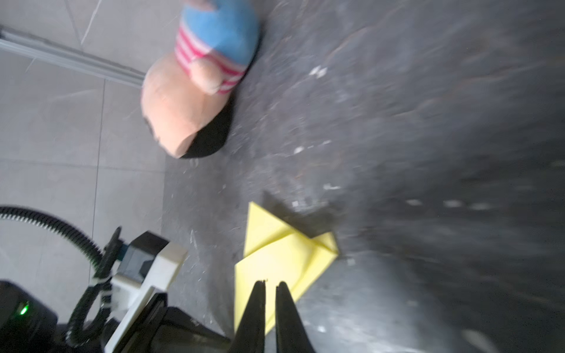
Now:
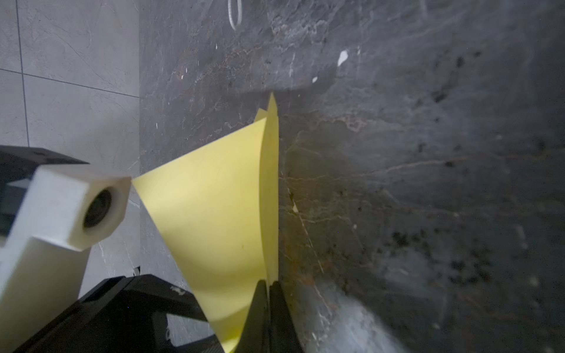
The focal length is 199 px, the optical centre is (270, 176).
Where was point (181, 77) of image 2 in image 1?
[184, 171]
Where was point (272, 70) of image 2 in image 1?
[210, 182]
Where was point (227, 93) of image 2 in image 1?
[199, 187]
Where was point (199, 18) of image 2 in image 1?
hidden
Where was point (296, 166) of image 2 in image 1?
[216, 225]
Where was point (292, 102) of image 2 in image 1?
[215, 198]
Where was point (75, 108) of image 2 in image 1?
[124, 184]
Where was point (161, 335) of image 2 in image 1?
moved
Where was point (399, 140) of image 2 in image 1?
[233, 218]
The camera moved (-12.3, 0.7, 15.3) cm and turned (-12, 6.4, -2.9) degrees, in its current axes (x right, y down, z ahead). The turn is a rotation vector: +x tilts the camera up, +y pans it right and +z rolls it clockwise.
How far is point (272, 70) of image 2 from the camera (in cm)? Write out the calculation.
In image 1: (210, 182)
Lens distortion: small, but non-square pixels can throw off triangulation
Estimated depth ~ 13.0 cm
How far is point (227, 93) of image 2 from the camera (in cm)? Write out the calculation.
In image 1: (199, 187)
Lens distortion: small
Corrected for the turn = (199, 187) rotated by (12, -6.4, 2.9) degrees = (172, 140)
Parallax in x = 172 - 227 = -55 px
Pixels from centre = 172 - 270 = -98 px
Depth = (focal length * move right - pixels from centre * move ahead) / parallax = (199 * (-12.3) - (-98) * 15.3) / (-55) = (-2447.7 - (-1499.4)) / (-55) = -948.3 / (-55) = 17.2 cm
